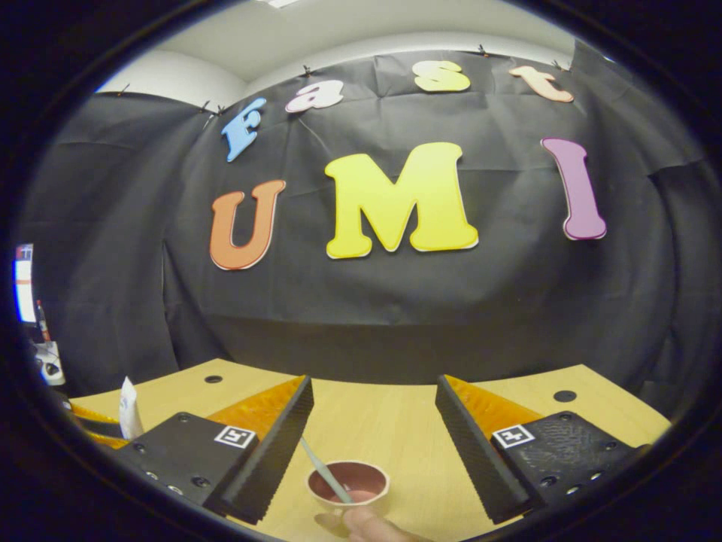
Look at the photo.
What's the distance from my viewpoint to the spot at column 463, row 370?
~454 millimetres

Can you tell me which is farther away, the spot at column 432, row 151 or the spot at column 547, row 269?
the spot at column 432, row 151

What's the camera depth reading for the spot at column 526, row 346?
~411 millimetres

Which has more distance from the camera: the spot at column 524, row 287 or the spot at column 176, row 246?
the spot at column 176, row 246

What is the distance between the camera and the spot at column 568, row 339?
~372 millimetres

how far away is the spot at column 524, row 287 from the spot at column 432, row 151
~421 millimetres

